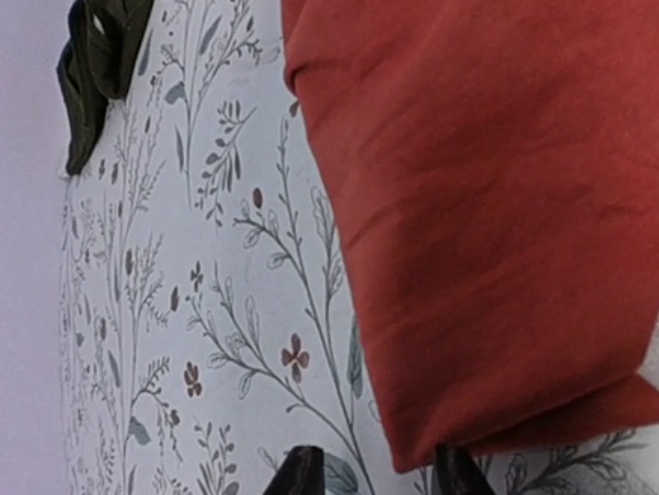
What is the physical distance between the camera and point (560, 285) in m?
0.086

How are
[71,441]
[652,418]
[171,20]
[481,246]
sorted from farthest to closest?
[71,441]
[171,20]
[481,246]
[652,418]

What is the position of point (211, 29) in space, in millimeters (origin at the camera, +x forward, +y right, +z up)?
(225, -57, 102)

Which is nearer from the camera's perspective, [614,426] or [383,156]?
[614,426]

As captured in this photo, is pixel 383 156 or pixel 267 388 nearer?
pixel 383 156

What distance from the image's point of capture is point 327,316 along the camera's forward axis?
14.7 cm

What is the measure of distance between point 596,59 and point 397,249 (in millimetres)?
55

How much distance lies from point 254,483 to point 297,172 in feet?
0.372

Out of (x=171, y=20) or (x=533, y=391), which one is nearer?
(x=533, y=391)

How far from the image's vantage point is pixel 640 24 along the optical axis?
0.245 feet

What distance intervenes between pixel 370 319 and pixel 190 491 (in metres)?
0.164

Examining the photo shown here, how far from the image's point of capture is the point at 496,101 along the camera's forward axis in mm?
93

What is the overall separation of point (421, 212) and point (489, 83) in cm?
2.9

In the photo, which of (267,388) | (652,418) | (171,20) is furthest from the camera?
(171,20)

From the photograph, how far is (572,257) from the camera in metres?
0.085

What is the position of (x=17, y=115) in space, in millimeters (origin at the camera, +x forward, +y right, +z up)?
(433, -310, 122)

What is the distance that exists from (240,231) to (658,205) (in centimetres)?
14.3

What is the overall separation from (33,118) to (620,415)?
52.7 cm

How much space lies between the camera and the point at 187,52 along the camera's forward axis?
0.245 m

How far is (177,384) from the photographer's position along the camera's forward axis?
230 mm

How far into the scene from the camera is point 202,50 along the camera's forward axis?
23.0 cm

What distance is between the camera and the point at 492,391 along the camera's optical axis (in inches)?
3.67

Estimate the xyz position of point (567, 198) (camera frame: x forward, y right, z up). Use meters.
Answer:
(0.086, 0.043, 0.009)
